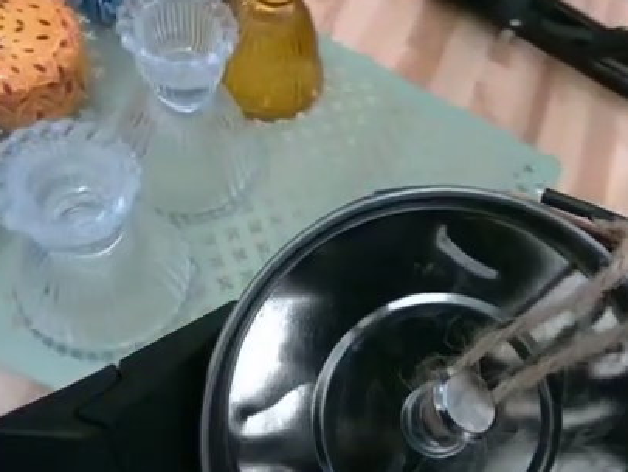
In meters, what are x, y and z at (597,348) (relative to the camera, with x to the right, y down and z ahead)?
(0.049, 0.020, 0.081)

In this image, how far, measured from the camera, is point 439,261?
93mm

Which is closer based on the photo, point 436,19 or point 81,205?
point 81,205

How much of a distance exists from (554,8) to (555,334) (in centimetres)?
62.4

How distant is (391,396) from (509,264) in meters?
0.033

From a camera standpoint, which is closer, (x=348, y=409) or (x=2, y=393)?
(x=348, y=409)

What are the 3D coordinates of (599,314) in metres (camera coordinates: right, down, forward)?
(0.050, 0.014, 0.082)

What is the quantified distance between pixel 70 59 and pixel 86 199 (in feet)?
0.336

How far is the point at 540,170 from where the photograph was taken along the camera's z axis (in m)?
0.311

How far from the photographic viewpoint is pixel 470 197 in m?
0.088

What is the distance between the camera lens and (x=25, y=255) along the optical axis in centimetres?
22.6

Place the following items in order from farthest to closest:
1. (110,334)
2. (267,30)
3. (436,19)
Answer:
(436,19) > (267,30) > (110,334)

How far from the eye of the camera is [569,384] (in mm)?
86

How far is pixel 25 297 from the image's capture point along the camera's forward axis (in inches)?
8.70

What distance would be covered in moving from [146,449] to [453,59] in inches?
21.45

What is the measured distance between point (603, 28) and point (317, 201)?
0.526m

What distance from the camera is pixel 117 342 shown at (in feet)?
0.743

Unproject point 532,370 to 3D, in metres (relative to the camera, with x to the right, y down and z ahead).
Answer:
(0.038, 0.023, 0.083)

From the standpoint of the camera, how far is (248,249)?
262 millimetres

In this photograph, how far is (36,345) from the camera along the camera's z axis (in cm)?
21.9

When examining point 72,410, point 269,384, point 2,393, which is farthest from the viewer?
point 2,393

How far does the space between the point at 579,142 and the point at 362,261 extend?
0.538 metres

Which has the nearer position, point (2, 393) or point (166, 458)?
point (166, 458)
